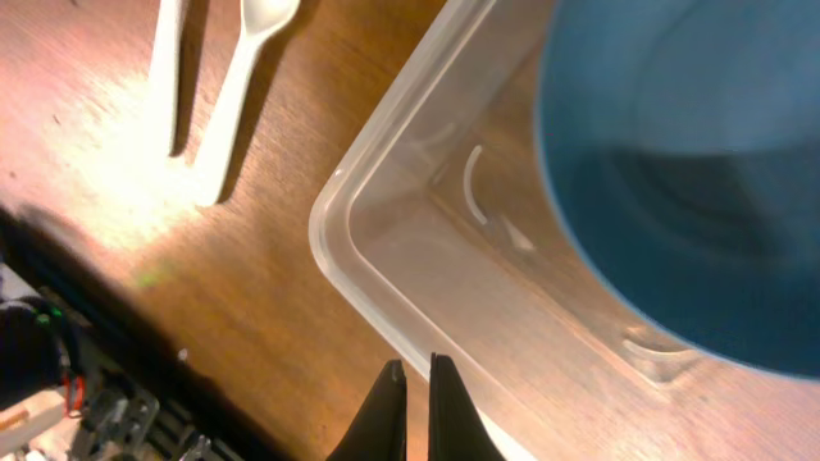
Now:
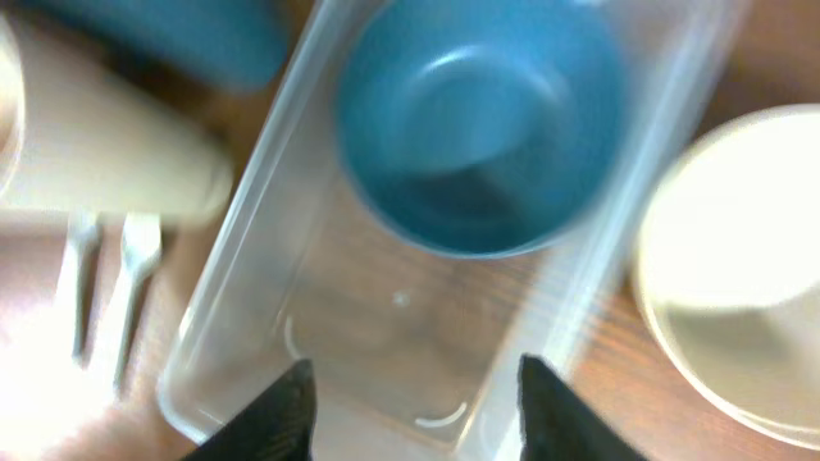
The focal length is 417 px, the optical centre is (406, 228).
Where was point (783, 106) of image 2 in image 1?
out of view
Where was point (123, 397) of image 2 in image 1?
[225, 208]
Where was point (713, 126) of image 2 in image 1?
out of view
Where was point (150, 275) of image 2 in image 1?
[277, 44]
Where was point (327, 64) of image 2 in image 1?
out of view
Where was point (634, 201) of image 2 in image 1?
out of view
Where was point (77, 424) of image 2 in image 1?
[171, 222]
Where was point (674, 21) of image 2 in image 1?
out of view
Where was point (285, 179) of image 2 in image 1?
out of view
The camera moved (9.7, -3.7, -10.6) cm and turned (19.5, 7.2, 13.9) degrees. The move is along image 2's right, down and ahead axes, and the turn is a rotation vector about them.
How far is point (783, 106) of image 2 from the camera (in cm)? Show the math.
Match in image 1: out of view, so can't triangulate
Depth by eye ≈ 27.6 cm
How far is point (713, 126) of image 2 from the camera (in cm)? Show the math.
Match in image 1: out of view, so can't triangulate
Depth by eye ≈ 28.2 cm
